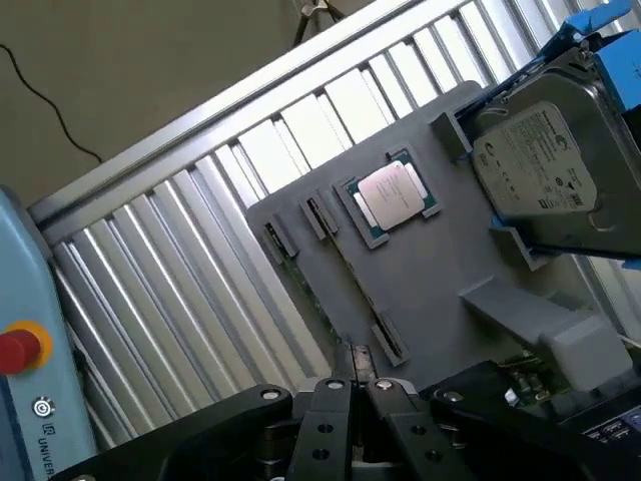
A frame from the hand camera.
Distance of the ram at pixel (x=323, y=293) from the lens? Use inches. 12.4in
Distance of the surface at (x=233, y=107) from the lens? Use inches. 12.5in
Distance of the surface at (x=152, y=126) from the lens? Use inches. 43.7in
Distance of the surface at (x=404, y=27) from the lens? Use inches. 12.1in
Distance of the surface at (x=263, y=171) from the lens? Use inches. 12.6in
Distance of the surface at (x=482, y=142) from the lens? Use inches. 10.4in
